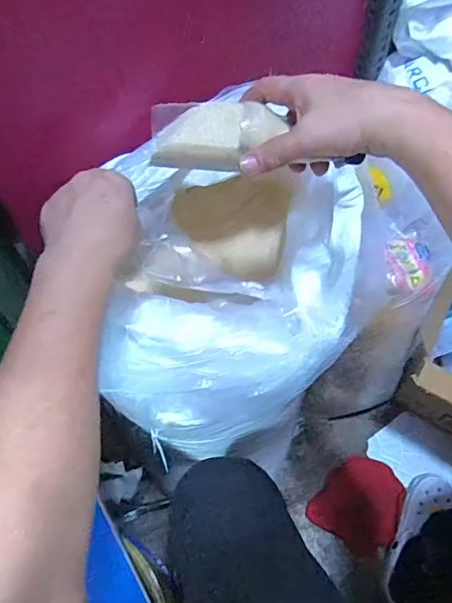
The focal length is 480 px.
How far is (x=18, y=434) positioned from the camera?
0.814 ft

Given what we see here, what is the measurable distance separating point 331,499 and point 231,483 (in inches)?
15.02

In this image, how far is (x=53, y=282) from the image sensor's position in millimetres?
310

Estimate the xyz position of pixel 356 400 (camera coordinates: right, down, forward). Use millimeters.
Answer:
(258, 197, 940)

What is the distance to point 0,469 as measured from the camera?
0.774 feet

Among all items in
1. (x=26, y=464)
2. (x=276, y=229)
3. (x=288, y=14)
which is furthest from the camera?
(x=288, y=14)

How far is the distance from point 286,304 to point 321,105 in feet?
0.641

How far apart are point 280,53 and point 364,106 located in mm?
543

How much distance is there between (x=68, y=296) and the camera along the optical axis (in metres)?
0.307

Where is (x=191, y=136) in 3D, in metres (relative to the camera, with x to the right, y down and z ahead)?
(-0.027, -0.130, 0.382)

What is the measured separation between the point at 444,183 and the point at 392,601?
0.739 m

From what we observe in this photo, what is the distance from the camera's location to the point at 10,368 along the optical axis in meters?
0.276

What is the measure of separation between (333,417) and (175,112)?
70.7 cm

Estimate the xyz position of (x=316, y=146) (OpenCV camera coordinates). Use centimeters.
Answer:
(6.6, -11.2, 34.9)

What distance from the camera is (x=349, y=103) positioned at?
335 mm

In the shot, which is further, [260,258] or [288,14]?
[288,14]

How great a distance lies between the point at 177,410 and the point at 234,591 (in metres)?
0.223

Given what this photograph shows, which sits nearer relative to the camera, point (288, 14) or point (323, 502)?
point (288, 14)

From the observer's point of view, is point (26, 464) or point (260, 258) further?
point (260, 258)

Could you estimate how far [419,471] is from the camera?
886 mm

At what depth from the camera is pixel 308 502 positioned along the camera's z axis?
89.3 centimetres

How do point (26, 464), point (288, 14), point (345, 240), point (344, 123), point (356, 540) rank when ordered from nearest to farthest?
point (26, 464)
point (344, 123)
point (345, 240)
point (288, 14)
point (356, 540)

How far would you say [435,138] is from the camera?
0.293m
